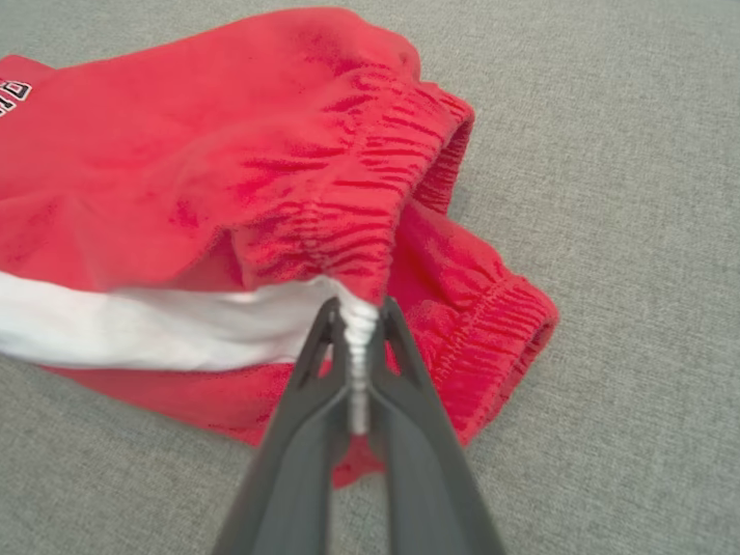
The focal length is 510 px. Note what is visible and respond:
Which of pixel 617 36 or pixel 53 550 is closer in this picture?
pixel 53 550

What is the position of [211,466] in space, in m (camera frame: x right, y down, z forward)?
(-0.055, 0.066, 0.176)

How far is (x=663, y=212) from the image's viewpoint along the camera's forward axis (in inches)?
8.30

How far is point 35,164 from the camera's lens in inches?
6.94

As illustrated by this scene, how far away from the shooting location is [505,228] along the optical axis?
0.21 metres

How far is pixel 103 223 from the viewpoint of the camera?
13.8 cm

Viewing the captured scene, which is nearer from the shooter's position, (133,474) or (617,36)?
(133,474)

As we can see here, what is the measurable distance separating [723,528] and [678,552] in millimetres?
16

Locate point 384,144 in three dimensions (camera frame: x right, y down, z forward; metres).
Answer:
(0.003, -0.029, 0.113)

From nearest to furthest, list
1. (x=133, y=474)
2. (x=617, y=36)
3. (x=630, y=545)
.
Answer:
(x=630, y=545) → (x=133, y=474) → (x=617, y=36)

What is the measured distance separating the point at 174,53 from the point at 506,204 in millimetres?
153

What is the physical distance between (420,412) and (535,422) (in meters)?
0.11

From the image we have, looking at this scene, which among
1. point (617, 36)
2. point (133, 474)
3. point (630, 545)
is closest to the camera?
point (630, 545)

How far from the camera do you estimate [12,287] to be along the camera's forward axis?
0.453 ft

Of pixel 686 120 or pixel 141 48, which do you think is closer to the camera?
pixel 686 120

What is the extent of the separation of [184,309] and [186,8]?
277 mm

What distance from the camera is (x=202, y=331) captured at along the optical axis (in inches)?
5.17

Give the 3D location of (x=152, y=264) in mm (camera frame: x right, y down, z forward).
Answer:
(-53, -3, 122)

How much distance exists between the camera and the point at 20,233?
0.14m

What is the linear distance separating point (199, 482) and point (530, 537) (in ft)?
0.36

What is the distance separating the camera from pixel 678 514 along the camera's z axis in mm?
158

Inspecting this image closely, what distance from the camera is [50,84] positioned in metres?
0.22

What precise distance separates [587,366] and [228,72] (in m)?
0.17
